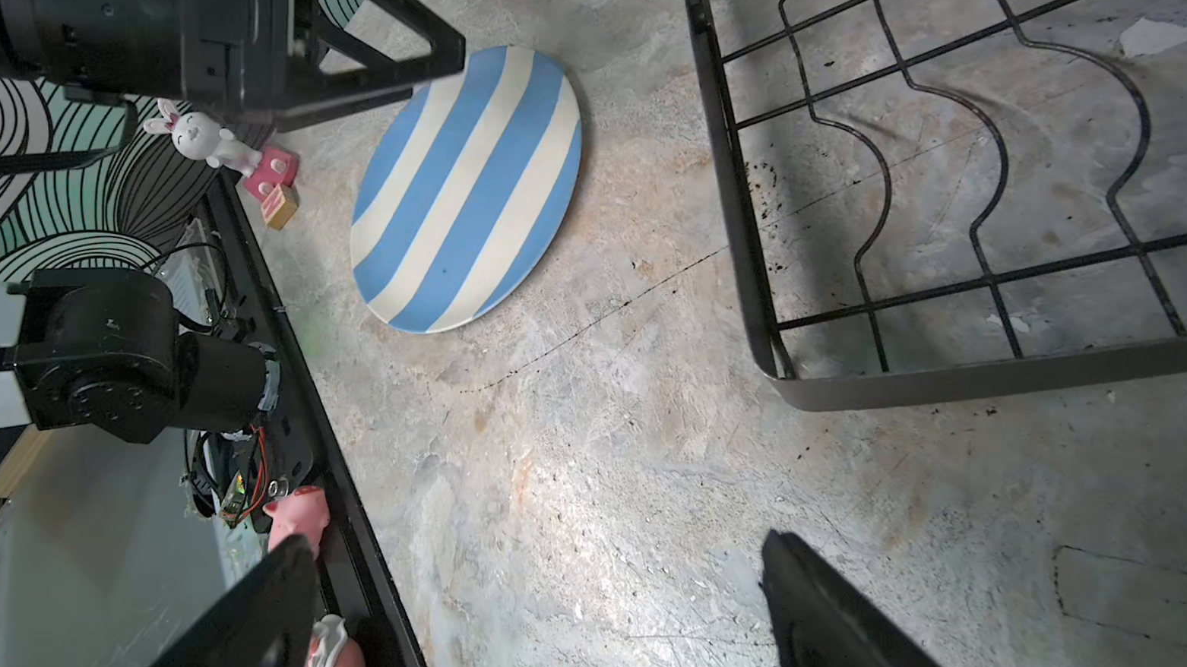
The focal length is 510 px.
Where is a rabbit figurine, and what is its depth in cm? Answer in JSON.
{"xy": [203, 140], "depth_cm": 47.8}
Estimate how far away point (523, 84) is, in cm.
35.7
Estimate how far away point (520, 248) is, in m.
0.312
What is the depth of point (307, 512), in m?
0.312
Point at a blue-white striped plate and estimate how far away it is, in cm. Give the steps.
Location: (476, 159)
Edges: (386, 321), (547, 57)
Size in the image = sqrt((547 - 386)**2 + (321 - 57)**2) = 309 px
Physical size ~ 20.4 cm
Depth = focal length * physical size / size in the image = 510 * 20.4 / 309 = 33.7 cm
